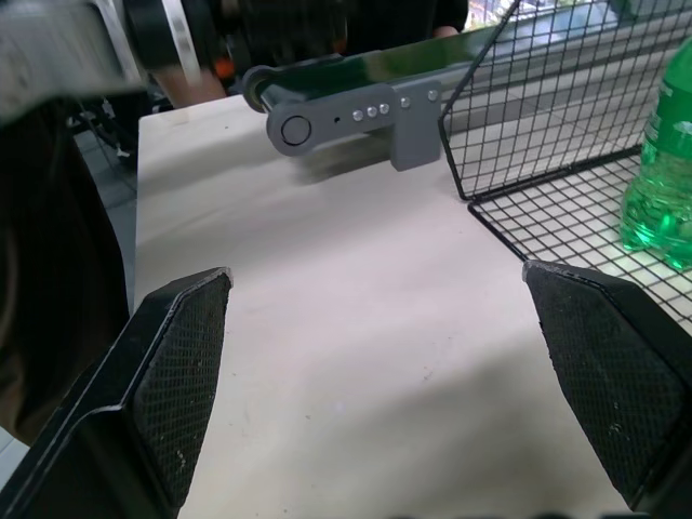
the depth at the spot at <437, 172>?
Somewhere near 35.2 centimeters.
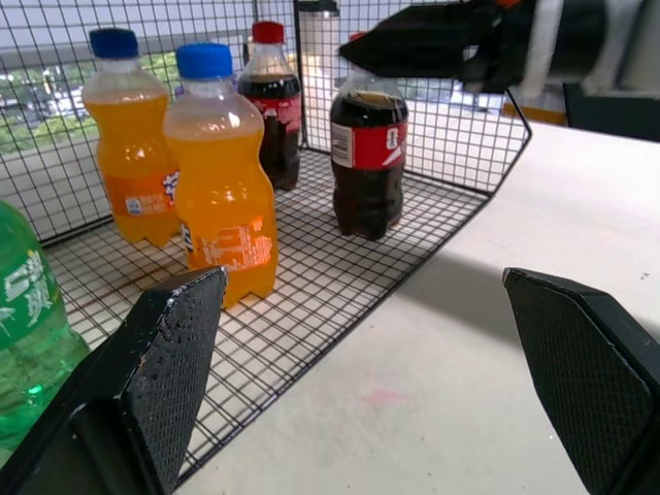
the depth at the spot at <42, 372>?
Somewhere near 17.7 centimeters.
